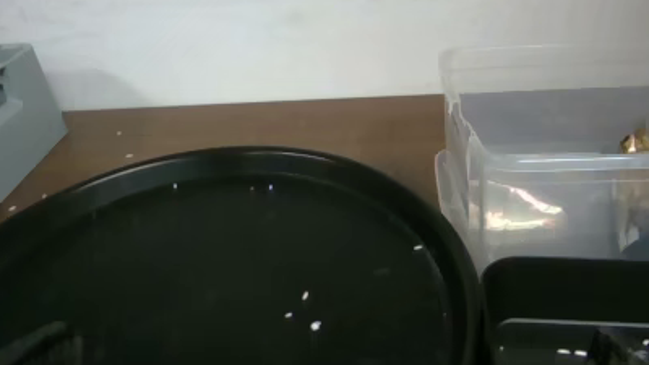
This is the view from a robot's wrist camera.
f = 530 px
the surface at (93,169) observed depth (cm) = 52.4
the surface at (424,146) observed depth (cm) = 51.3
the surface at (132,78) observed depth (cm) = 63.0
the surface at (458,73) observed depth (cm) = 43.0
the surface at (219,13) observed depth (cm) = 58.1
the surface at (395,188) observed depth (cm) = 40.9
